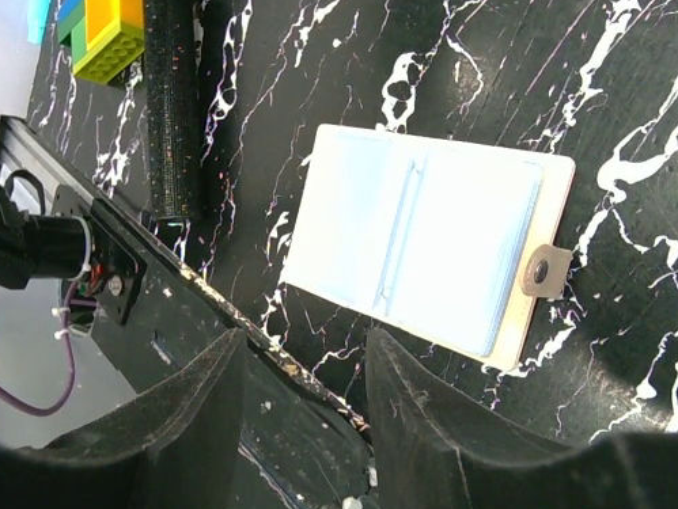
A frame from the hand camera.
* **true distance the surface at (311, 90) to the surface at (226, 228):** 12.2 cm
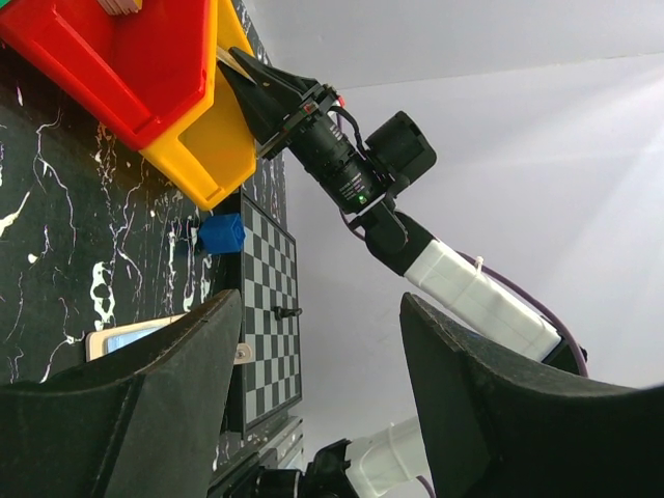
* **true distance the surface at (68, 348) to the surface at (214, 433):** 19.3 cm
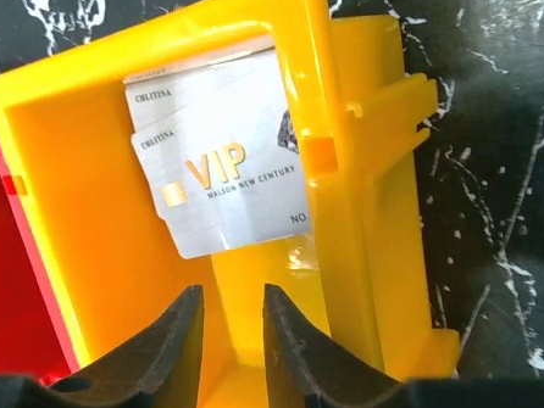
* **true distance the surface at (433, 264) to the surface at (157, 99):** 11.7 cm
